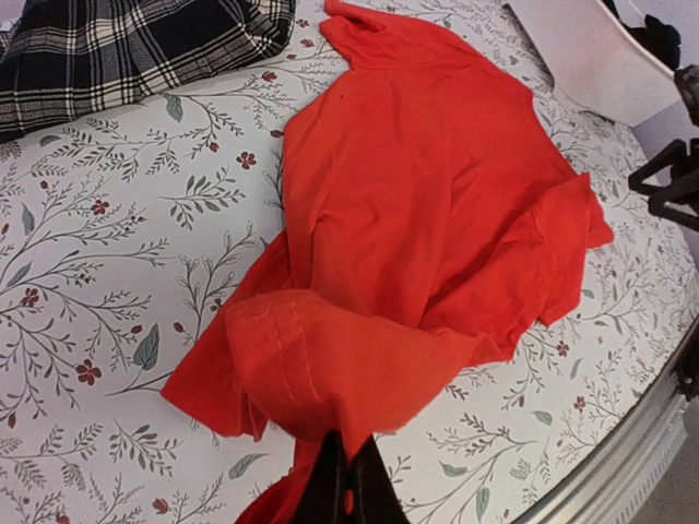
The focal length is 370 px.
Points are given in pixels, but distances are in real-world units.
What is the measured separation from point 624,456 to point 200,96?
59.4 cm

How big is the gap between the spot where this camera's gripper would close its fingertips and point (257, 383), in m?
0.030

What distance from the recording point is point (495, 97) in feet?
1.361

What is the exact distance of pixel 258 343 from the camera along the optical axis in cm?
9.0

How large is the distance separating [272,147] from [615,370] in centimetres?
43.8

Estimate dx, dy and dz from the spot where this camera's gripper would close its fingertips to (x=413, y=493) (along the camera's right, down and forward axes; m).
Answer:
(0.051, 0.128, 0.148)

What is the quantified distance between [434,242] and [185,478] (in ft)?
0.867

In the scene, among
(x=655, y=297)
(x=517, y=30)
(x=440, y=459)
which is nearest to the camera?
(x=440, y=459)

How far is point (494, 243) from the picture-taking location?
1.087 feet

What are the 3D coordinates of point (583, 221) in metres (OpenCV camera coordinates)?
(0.264, -0.040, 0.356)

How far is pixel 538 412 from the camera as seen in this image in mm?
294

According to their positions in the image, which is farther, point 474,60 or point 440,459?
point 474,60

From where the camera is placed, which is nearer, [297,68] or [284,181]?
[284,181]

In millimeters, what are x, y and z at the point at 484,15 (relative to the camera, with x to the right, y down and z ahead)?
(236, -414, 516)

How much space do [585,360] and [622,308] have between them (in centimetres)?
10.9

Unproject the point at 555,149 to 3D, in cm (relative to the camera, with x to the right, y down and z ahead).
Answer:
(27.4, -14.2, 42.2)

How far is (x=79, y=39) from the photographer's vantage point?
242 mm

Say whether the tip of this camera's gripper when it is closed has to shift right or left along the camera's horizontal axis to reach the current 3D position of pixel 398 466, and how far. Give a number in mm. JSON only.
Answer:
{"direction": "right", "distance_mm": 38}

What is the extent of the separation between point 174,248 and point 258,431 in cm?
14.4

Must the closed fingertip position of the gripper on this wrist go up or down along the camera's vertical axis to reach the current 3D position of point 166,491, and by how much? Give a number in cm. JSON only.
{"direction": "down", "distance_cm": 10.7}

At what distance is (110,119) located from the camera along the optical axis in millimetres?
273

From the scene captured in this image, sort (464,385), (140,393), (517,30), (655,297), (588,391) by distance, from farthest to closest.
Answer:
(517,30)
(655,297)
(588,391)
(464,385)
(140,393)

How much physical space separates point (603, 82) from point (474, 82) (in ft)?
0.694

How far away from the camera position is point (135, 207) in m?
0.256

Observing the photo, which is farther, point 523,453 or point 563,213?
point 563,213

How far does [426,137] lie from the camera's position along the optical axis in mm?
353

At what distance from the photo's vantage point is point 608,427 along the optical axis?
31.1cm
